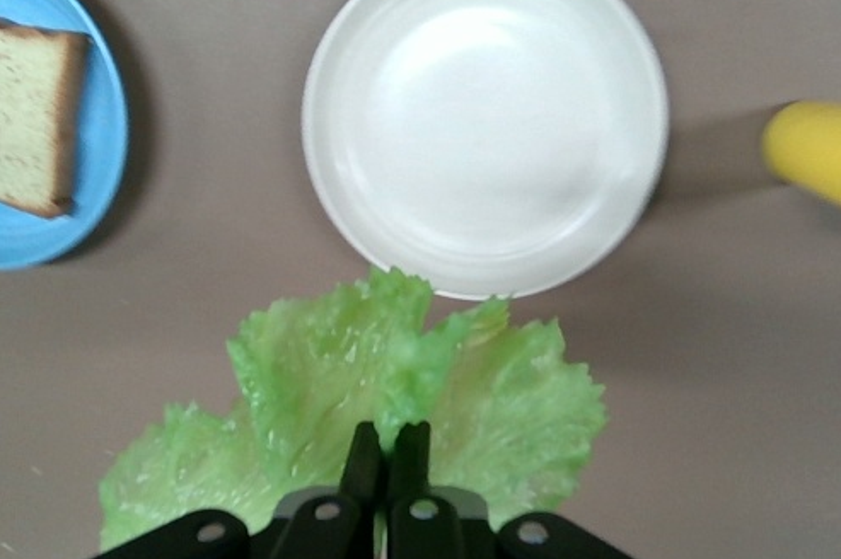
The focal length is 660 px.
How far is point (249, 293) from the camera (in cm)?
43.1
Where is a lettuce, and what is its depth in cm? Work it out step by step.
Location: (345, 357)
Opposite edges: (164, 412), (601, 387)
Apparent size = √((601 - 164)² + (412 - 387)²) = 438 px
Real size ≈ 12.4 cm
Distance from the camera = focal length · real size / apparent size = 660 · 12.4 / 438 = 18.7 cm
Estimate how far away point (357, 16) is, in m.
0.364
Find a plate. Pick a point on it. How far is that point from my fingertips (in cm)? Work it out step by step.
Where the fingertips would meet: at (395, 462), depth ≈ 16.4 cm
Plate: at (487, 92), depth ≈ 38.0 cm
Ahead = object depth - fingertip depth = 38.0 - 16.4 = 21.6 cm
Right of the fingertips ≈ 3.8 cm
Down from the fingertips ≈ -13.4 cm
Total distance = √(ahead² + right² + down²) = √(21.6² + 3.8² + (-13.4)²) = 25.7 cm
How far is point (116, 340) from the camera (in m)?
0.448
